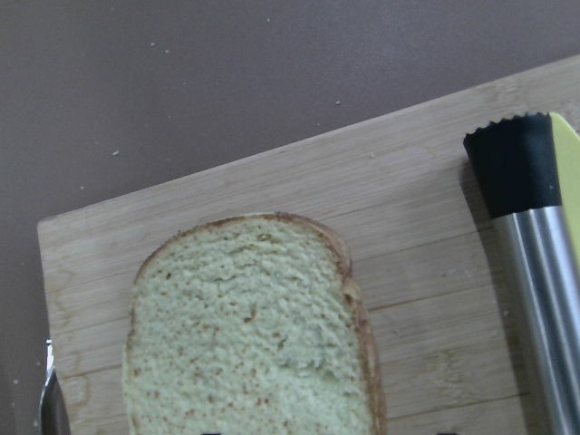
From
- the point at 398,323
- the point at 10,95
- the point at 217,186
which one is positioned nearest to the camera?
the point at 398,323

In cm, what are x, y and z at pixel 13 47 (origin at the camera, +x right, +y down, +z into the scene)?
(-18.5, -11.3, 27.8)

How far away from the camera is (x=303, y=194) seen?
0.202 metres

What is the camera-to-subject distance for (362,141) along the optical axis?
0.656ft

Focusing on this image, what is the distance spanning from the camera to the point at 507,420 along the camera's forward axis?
0.171 meters

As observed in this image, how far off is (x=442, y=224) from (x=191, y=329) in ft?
0.395

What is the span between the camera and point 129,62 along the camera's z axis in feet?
0.837

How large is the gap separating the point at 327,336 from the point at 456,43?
158 mm

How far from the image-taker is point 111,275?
216mm

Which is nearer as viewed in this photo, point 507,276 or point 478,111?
point 507,276

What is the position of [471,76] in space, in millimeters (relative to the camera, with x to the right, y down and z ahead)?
(89, -69, 207)

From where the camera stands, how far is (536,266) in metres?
0.156

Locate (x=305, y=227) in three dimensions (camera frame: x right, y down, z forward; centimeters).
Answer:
(0.6, 0.5, 18.0)

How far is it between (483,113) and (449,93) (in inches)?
0.94

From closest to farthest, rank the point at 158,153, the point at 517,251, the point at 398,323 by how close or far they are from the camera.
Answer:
the point at 517,251
the point at 398,323
the point at 158,153

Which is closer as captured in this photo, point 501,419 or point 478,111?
point 501,419

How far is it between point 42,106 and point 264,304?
0.201 meters

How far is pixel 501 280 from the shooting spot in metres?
0.179

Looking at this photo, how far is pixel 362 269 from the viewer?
19.1 cm

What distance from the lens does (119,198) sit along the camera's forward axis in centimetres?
22.3

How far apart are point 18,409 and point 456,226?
0.837ft

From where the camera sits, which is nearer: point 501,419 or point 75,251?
point 501,419

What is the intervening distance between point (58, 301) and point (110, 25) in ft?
0.559
